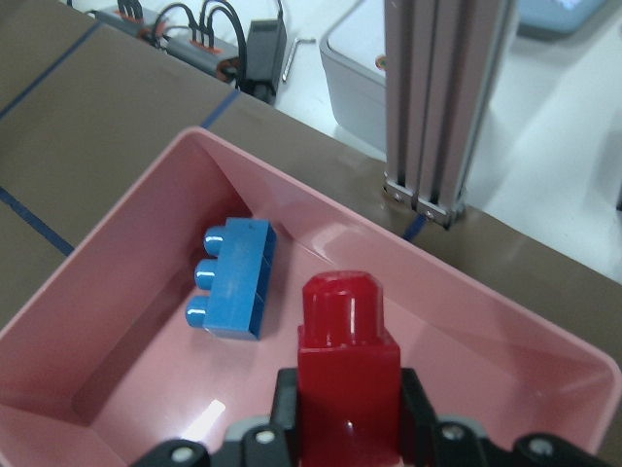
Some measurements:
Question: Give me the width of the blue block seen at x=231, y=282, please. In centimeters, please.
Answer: approx. 6 cm

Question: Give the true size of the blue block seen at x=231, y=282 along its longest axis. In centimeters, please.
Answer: approx. 10 cm

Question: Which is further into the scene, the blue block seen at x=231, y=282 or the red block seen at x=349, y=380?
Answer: the blue block

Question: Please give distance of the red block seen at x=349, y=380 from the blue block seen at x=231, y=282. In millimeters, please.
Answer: approx. 243 mm

